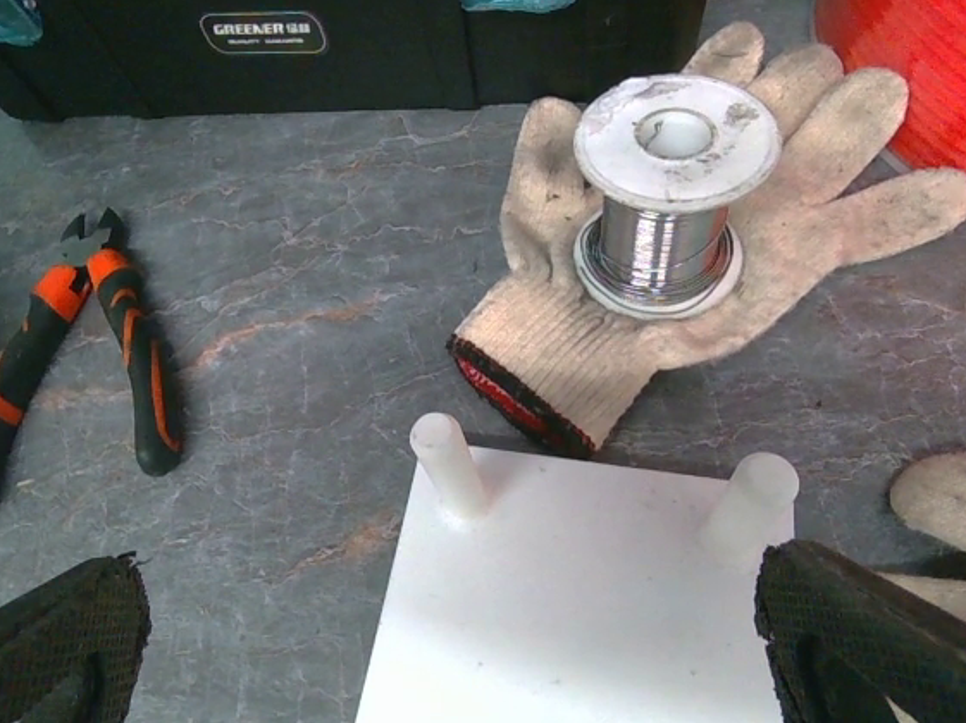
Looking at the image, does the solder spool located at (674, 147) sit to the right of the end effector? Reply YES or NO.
YES.
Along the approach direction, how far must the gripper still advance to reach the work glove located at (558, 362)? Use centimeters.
About 14.3 centimeters.
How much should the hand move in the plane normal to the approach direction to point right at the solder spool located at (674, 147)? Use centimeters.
Right by 7.6 centimeters and up by 3.6 centimeters.
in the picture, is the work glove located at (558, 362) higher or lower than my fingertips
Higher.
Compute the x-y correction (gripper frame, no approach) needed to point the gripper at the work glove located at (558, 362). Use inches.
Right by 1.7 inches and down by 1.5 inches.
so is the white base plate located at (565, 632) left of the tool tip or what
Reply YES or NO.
NO.
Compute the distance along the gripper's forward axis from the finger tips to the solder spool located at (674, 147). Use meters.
About 0.152 meters.
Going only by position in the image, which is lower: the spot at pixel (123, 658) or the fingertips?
The spot at pixel (123, 658).
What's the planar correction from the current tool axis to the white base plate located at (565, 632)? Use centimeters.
Right by 3.9 centimeters and down by 8.9 centimeters.
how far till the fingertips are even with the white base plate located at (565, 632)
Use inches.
About 2.7 inches.
